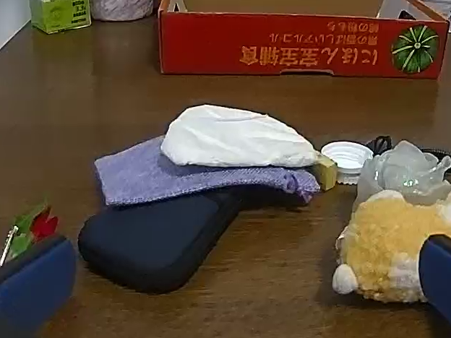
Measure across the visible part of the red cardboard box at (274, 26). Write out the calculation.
Real size ≈ 32.5 cm
Edges: (158, 24), (447, 30)
Apparent size = √((447 - 158)² + (30 - 24)²) = 289 px
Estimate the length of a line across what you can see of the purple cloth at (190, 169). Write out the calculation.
Real size ≈ 12.8 cm
Edges: (96, 171), (287, 168)
Apparent size = √((287 - 96)² + (171 - 168)²) = 191 px
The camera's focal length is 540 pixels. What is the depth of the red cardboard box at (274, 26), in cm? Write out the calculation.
Distance = focal length × real size / apparent size = 540 × 32.5 / 289 = 60.7 cm
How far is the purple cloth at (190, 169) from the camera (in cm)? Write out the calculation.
Distance = focal length × real size / apparent size = 540 × 12.8 / 191 = 36.2 cm
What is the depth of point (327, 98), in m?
0.548
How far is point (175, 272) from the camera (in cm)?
27.8
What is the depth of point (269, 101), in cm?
53.8
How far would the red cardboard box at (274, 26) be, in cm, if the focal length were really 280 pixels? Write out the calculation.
Distance = focal length × real size / apparent size = 280 × 32.5 / 289 = 31.5 cm
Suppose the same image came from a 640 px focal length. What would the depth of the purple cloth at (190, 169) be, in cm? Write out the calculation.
Distance = focal length × real size / apparent size = 640 × 12.8 / 191 = 42.9 cm
